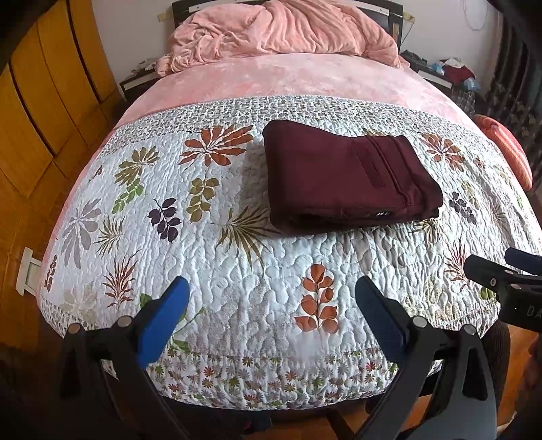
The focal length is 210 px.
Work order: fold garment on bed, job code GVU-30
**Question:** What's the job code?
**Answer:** GVU-30

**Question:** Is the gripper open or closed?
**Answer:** The gripper is open.

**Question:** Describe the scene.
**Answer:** A folded dark maroon cloth item lies on a bed covered with a white quilt printed with brown, green and grey leaves. Pink bedding is bunched up toward the headboard, and a wooden surface is visible on the left. Black gripper jaws with blue tips reach in from the bottom of the view.

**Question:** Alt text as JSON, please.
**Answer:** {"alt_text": "A folded dark maroon garment on a leaf-patterned quilt, with black and blue gripper jaws in the foreground"}

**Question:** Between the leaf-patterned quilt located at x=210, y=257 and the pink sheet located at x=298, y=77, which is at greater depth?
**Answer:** The pink sheet

